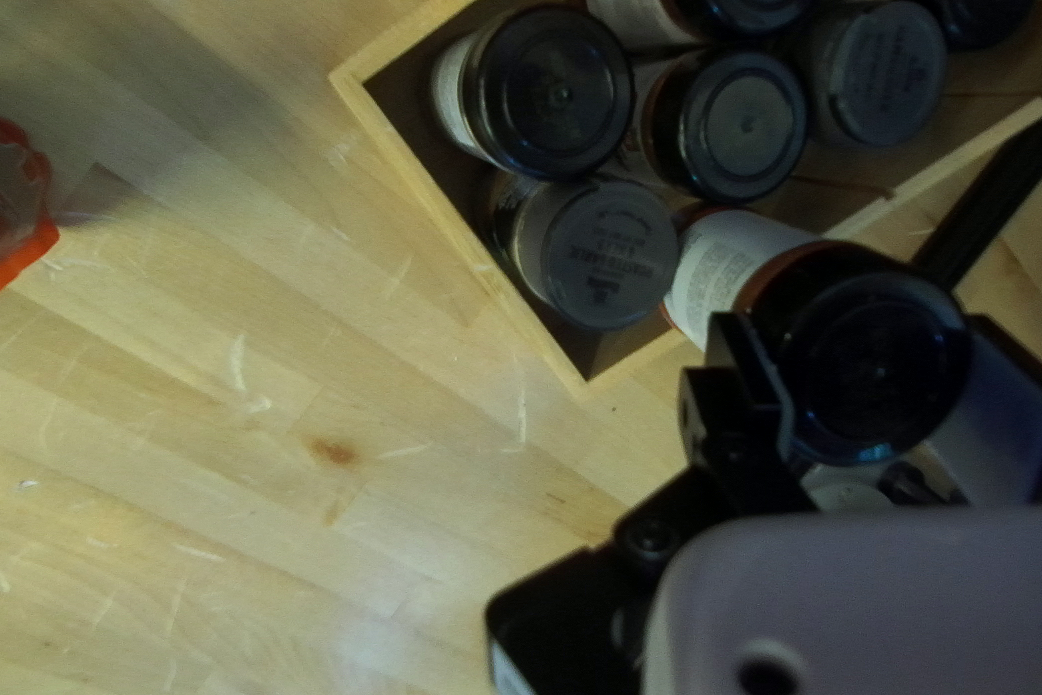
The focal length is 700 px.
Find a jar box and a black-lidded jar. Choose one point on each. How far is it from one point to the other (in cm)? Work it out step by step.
Jar box: at (1014, 81), depth ~ 26.5 cm
Black-lidded jar: at (715, 136), depth ~ 19.9 cm
Difference in the image plane ~ 13.3 cm
Depth difference = 26.5 - 19.9 = 6.6 cm
Total distance = sqrt(difference in the image plane**2 + depth difference**2) = sqrt(13.3**2 + 6.6**2) = 14.8 cm
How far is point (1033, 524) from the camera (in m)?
0.091
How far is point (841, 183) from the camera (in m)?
0.279
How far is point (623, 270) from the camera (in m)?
0.198
